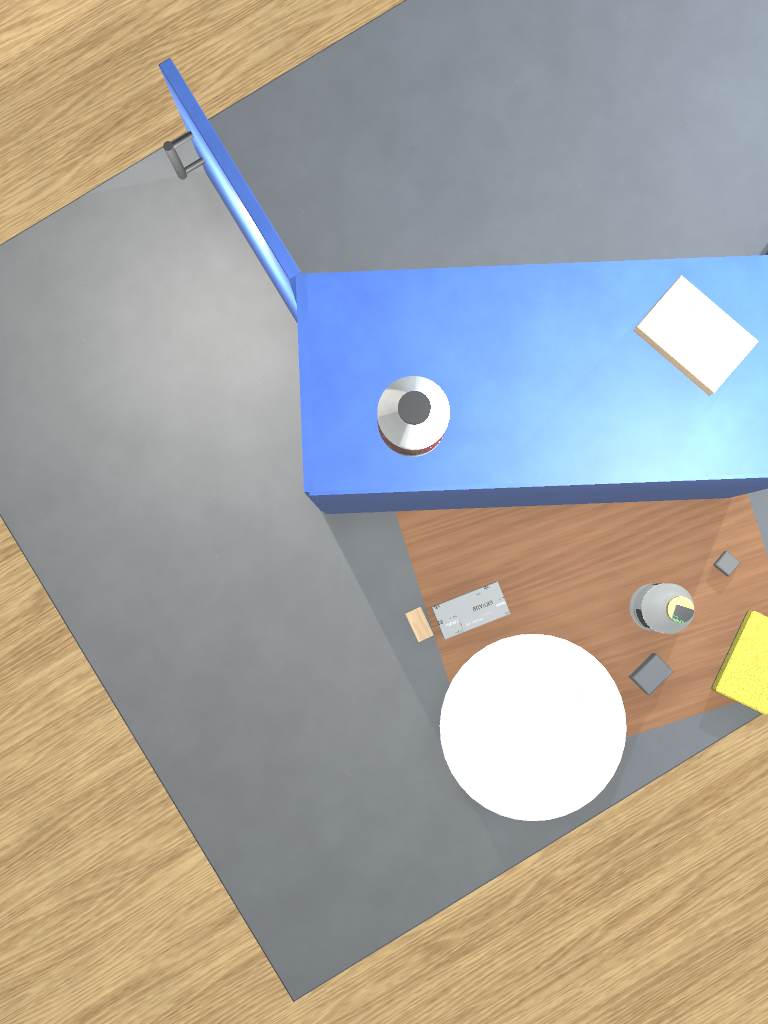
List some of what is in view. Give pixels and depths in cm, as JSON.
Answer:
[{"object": "bottle", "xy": [413, 416], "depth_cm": 176.9}, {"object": "block", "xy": [419, 624], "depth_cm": 244.4}]

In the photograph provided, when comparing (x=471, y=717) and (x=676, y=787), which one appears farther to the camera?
(x=676, y=787)

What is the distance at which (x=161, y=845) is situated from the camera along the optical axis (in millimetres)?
3182

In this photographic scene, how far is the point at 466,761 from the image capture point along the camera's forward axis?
95.98 inches

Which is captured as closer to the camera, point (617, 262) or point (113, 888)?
point (617, 262)

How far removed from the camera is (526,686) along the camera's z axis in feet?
8.035

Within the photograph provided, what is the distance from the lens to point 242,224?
7.510ft

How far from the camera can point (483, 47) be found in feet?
8.146

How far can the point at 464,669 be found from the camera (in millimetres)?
2438

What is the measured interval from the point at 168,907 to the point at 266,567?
942 mm

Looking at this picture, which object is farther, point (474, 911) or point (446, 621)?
point (474, 911)

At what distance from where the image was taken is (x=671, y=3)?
8.152 feet

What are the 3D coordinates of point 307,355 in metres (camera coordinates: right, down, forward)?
(-0.076, -0.156, 1.942)

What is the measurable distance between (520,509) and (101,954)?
47.12 inches

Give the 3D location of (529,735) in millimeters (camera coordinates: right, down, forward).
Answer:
(182, 280, 2447)

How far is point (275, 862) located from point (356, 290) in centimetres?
83.6

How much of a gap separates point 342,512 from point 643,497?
375 millimetres

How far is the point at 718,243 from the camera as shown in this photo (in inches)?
97.39
